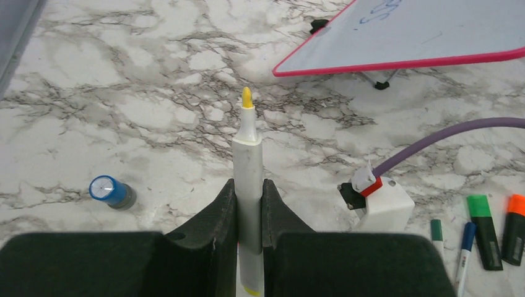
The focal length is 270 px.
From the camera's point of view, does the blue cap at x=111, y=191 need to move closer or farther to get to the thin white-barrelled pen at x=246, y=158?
Closer.

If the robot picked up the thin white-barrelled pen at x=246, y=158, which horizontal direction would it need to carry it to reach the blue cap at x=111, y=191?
Left.

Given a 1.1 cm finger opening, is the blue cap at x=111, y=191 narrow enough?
No.

